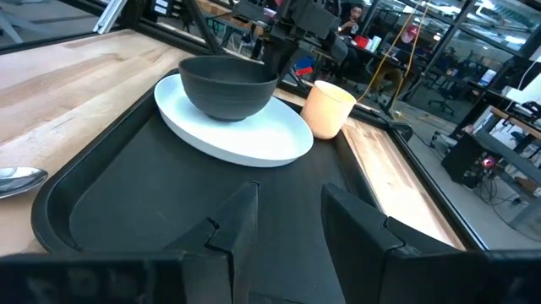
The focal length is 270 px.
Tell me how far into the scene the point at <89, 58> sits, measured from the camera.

~47.4 centimetres

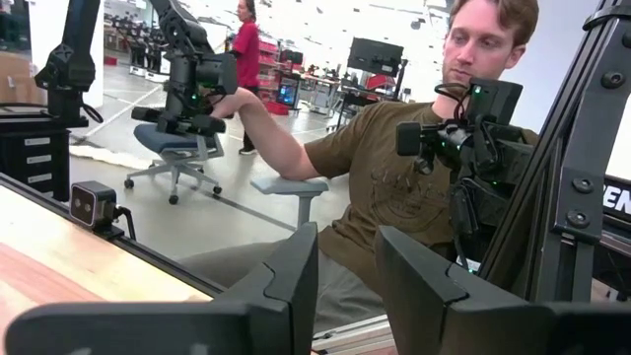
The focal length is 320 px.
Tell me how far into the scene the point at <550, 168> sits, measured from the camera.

~17.1 centimetres

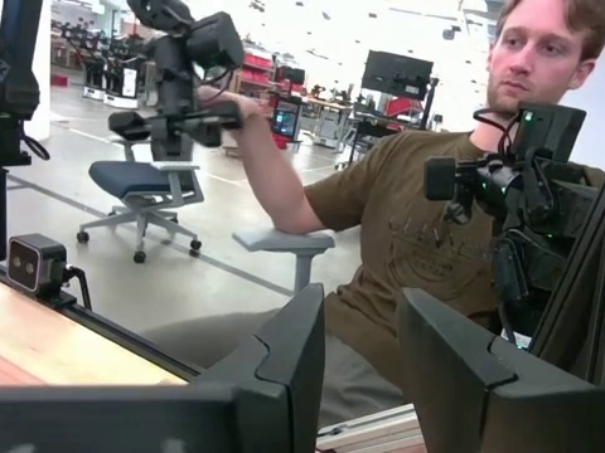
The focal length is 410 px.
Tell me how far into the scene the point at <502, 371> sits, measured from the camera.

~6.0 centimetres

